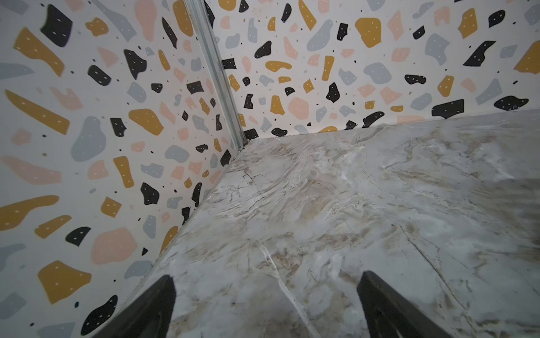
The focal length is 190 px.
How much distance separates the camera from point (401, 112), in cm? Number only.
45.4
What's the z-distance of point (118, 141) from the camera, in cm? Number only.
29.9
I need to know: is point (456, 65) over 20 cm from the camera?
yes
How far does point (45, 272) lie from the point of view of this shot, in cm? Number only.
22.4
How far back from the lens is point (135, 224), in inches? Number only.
12.5
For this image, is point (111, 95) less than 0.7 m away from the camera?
yes
